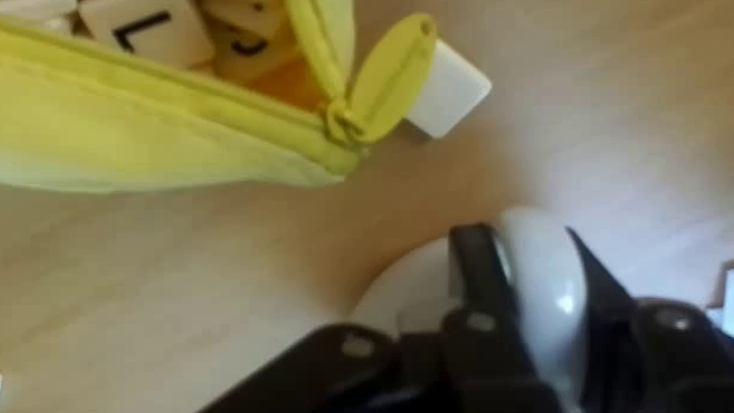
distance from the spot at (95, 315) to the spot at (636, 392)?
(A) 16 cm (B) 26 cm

A

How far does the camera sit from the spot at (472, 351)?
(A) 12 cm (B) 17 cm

A

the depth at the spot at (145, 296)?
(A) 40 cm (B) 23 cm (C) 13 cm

B

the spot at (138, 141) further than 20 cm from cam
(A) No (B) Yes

A

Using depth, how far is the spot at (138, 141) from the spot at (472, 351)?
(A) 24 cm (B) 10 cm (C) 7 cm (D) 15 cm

C

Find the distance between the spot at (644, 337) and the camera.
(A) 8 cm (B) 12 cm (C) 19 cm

B

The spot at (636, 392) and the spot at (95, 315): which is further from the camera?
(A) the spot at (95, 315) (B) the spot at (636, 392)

A

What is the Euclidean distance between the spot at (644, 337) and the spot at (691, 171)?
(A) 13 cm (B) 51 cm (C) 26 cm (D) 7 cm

A

